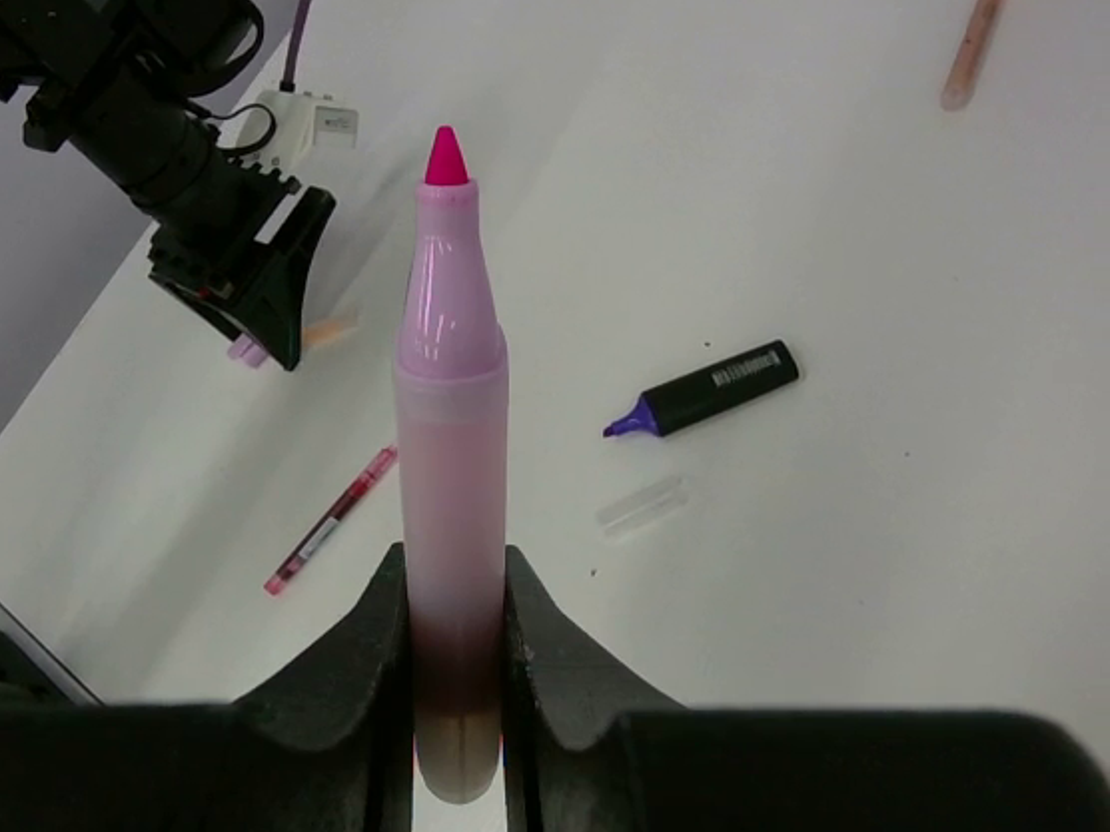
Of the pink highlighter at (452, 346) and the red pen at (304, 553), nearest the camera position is the pink highlighter.
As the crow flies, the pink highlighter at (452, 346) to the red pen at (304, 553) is 39.6 centimeters.
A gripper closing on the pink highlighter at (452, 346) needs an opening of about 1.3 centimeters.
